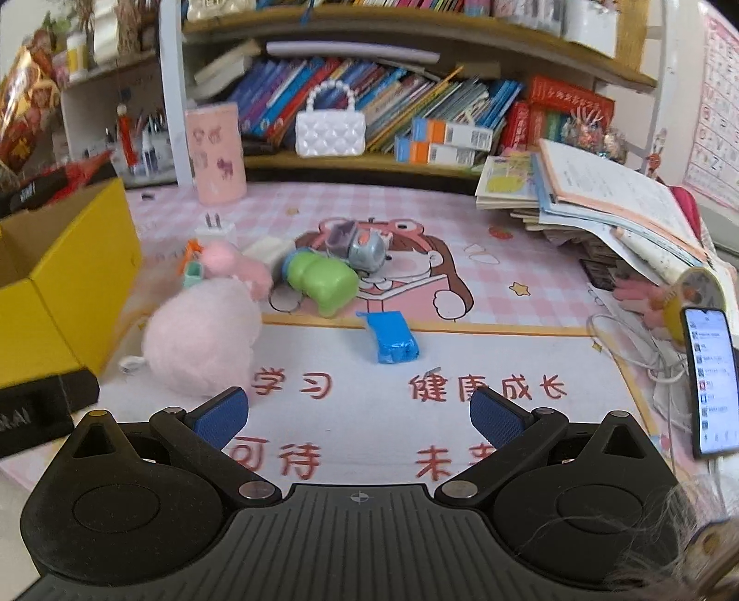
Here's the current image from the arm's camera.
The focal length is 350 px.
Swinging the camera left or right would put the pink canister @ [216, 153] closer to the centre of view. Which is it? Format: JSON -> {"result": "left"}
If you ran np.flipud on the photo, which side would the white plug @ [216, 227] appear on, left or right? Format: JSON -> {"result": "left"}
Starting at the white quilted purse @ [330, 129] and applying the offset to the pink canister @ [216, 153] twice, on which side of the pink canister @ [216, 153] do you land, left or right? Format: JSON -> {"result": "left"}
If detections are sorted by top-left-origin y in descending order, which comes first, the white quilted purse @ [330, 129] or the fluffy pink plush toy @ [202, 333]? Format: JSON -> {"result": "the fluffy pink plush toy"}
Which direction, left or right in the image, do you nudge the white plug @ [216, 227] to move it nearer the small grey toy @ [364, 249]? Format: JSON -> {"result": "right"}
